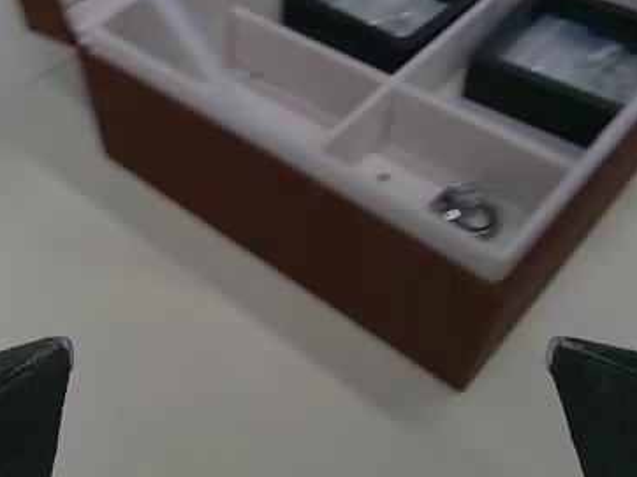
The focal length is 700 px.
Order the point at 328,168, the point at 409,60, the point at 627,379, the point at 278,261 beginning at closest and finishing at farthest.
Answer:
the point at 627,379
the point at 328,168
the point at 278,261
the point at 409,60

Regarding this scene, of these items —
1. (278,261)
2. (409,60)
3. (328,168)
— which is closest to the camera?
(328,168)

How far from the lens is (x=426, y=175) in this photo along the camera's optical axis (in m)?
0.27

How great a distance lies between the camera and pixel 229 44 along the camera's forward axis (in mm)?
294

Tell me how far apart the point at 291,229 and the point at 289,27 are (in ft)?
0.43

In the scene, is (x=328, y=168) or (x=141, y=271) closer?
(x=328, y=168)

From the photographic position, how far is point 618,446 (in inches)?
3.34

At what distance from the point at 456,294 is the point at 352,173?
1.72 inches

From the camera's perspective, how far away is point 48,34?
24.7 cm

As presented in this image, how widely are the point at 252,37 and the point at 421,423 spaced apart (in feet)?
0.56

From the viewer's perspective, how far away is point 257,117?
21.2 centimetres

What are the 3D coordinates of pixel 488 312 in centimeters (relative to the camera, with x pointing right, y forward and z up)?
(4.4, 18.6, -2.0)

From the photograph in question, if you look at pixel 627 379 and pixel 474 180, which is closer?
pixel 627 379

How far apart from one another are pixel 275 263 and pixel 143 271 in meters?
0.05

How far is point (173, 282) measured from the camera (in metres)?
0.24

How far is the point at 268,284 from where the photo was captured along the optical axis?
0.24 m

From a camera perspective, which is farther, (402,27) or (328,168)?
(402,27)

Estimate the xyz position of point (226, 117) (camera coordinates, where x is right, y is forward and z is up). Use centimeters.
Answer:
(-2.8, 21.3, 3.7)

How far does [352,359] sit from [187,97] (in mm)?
99

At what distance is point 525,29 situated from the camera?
31.7cm

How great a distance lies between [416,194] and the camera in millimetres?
262

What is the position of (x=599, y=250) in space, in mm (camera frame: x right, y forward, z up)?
(98, 254, -5)

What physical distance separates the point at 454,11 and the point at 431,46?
1.41 inches
